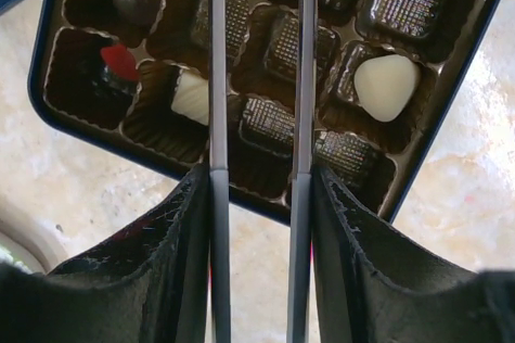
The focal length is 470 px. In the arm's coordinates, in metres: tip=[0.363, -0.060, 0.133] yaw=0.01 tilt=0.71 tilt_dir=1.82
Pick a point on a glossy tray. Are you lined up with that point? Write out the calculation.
Glossy tray: at (413, 4)
Where the gripper would land if lowered straight down: (310, 109)
Offset right in the image: about 0.052 m
Offset up in the image: about 0.056 m
Image right, in the arm's axes = (cos(yaw), sin(yaw)) = (cos(0.01), sin(0.01)) = (1.000, 0.010)
Image up, in the arm's axes = (-sin(yaw), cos(yaw)) = (-0.010, 1.000)
Move = offset right * image right + offset up * image up = 0.052 * (1.000, 0.010) + 0.056 * (-0.010, 1.000) = (0.051, 0.057) m
Goal = tip + move = (0.363, -0.060) + (0.051, 0.057) = (0.414, -0.003) m
Distance to move = sqrt(0.051^2 + 0.057^2) = 0.076 m
Lined up (within 0.02 m)? 0.076 >= 0.02, so no
